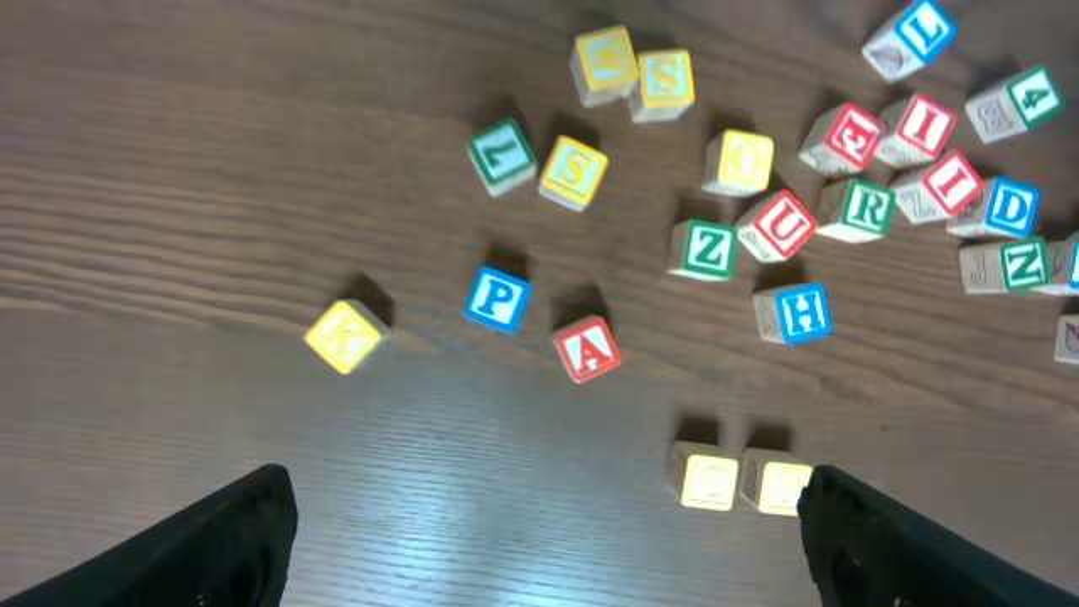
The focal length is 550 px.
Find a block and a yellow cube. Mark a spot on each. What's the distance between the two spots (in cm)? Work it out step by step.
Block: pixel (346, 336), depth ≈ 29.9 cm
Yellow cube: pixel (739, 152), depth ≈ 31.3 cm
Offset in the image plane ≈ 24.4 cm
Depth offset = 31.3 − 29.9 = 1.4 cm
Total distance = √(offset in the image plane² + depth offset²) = √(24.4² + 1.4²) = 24.4 cm
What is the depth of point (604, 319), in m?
0.34
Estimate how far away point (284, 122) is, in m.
0.33
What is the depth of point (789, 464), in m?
0.32
